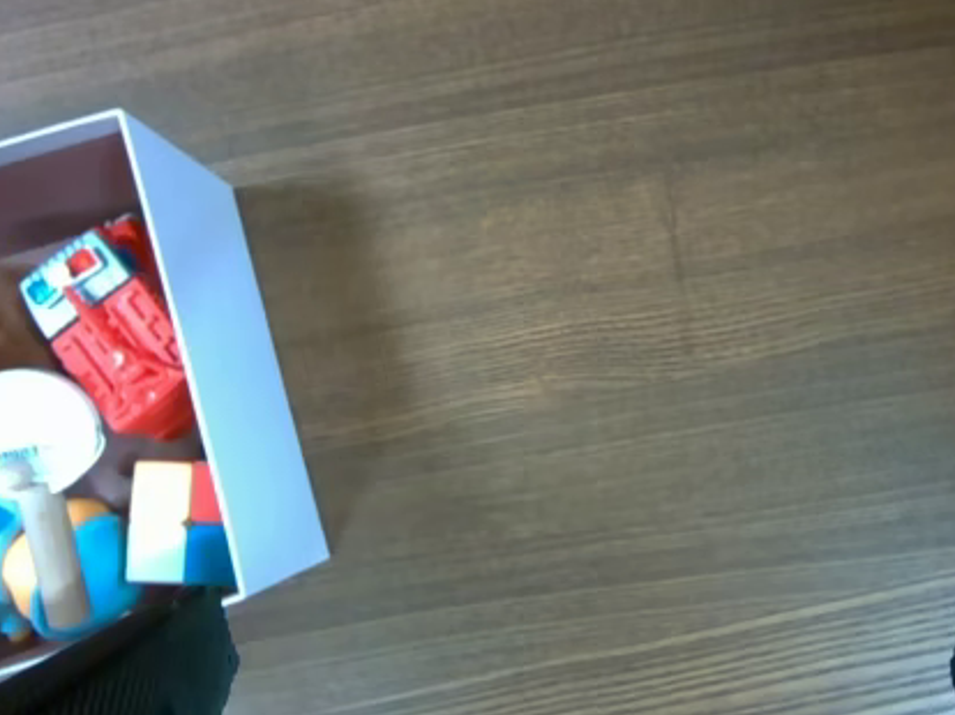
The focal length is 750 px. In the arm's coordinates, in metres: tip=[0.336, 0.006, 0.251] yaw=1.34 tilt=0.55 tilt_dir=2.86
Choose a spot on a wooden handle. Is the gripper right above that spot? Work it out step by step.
Wooden handle: at (40, 506)
Where the gripper would land: (574, 492)
Gap right in the picture: about -0.207 m
Gap up in the picture: about -0.003 m
Picture right, in the arm's axes = (cos(yaw), sin(yaw)) = (cos(1.34), sin(1.34)) = (0.229, 0.973)
Picture up, in the arm's axes = (-sin(yaw), cos(yaw)) = (-0.973, 0.229)
Move = gap right * picture right + gap up * picture up = -0.207 * (0.229, 0.973) + (-0.003) * (-0.973, 0.229) = (-0.044, -0.202) m
New position = tip + move = (0.336, 0.006) + (-0.044, -0.202) = (0.292, -0.196) m
Distance to move = sqrt((-0.044)^2 + (-0.202)^2) = 0.207 m
Lined up (within 0.02 m)? 0.207 >= 0.02, so no
